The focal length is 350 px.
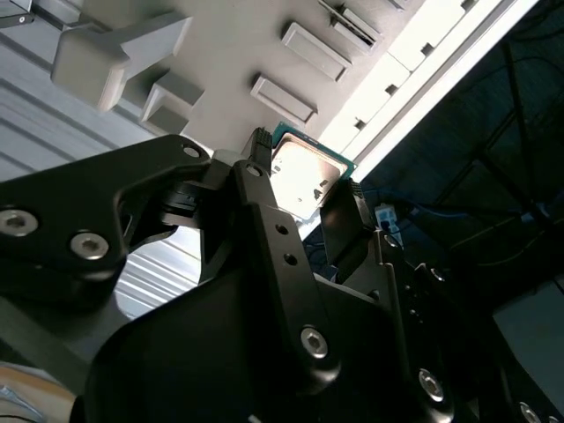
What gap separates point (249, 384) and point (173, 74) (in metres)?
0.285

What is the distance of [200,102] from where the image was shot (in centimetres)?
30.8

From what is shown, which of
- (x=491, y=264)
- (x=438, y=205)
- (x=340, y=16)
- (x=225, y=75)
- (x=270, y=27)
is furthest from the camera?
(x=491, y=264)

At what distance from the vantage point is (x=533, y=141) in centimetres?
118.0

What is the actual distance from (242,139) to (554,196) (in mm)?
1455

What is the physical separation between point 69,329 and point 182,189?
0.050 m

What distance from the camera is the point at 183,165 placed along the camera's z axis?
9.9 centimetres

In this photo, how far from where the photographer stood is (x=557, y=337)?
103.2 centimetres

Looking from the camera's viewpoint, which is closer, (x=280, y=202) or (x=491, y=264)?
(x=280, y=202)

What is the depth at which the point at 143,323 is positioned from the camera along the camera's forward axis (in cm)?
6.1

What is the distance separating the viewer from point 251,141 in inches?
5.42

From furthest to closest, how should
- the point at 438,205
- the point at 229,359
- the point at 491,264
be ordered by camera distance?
the point at 491,264, the point at 438,205, the point at 229,359

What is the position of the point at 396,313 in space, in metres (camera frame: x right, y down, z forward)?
(0.029, 0.026, 0.087)

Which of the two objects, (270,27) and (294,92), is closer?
(270,27)

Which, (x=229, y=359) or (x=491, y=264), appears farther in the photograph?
(x=491, y=264)

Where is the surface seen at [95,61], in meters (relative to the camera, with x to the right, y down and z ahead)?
(-0.085, -0.068, 0.158)

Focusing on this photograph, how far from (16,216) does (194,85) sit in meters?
0.262

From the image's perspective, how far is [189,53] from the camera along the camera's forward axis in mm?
285

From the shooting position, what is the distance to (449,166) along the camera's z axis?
4.060ft

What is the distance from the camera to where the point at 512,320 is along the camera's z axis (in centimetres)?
115.2

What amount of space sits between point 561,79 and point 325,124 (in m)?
1.175

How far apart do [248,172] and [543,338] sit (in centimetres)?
132.4

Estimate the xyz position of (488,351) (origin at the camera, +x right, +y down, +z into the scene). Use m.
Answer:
(0.056, 0.038, 0.093)
